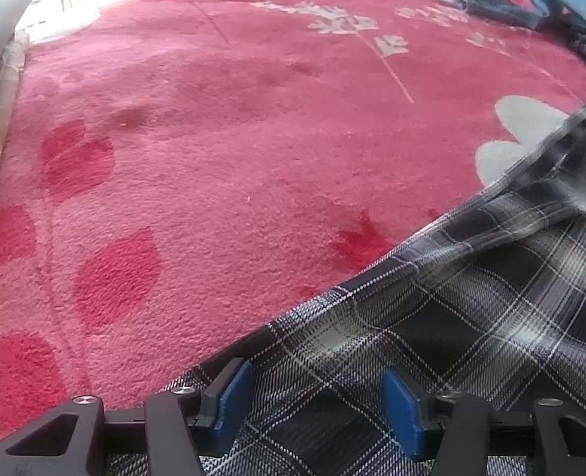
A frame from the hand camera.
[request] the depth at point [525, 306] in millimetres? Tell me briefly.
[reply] It's 166 millimeters away.
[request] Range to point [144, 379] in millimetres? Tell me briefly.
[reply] About 147 millimeters.
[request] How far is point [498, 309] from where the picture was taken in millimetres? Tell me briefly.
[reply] Point [498, 309] sits about 168 millimeters away.
